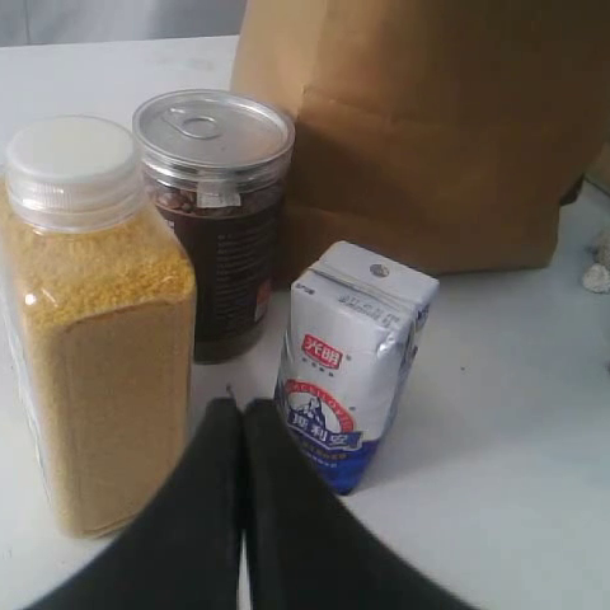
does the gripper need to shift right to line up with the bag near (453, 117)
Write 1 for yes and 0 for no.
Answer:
1
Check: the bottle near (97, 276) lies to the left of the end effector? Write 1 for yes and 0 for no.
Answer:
1
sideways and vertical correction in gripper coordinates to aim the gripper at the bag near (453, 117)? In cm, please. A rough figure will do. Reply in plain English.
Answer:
The in-plane displacement from the gripper axis to the bag near (453, 117) amounts to 11 cm to the right and 4 cm up.
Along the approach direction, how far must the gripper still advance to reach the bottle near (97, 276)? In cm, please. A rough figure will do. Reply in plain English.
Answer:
In the pointing direction, the distance still to close between the jaws and the bottle near (97, 276) is 6 cm.
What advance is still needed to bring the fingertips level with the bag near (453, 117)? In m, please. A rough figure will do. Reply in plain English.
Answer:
The fingertips would come level with the bag near (453, 117) after a forward move of 0.22 m.
